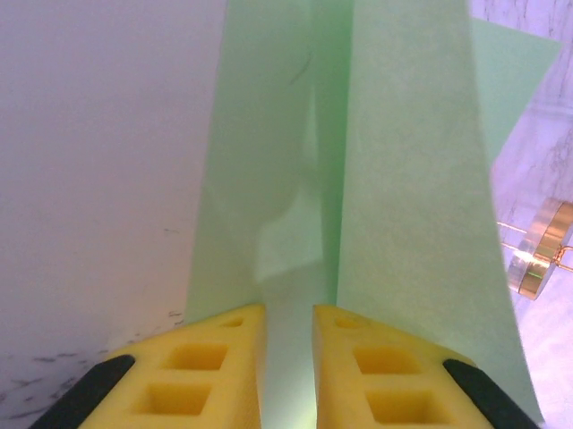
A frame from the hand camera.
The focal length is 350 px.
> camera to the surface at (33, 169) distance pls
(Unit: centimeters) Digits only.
4.6
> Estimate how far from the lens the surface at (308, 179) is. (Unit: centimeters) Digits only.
8.5
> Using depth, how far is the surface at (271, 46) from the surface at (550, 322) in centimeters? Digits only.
72.1
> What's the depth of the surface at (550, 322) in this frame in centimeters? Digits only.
58.5
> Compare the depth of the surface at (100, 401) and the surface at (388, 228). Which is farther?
surface at (388, 228)
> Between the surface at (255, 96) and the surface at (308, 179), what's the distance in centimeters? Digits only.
2.6
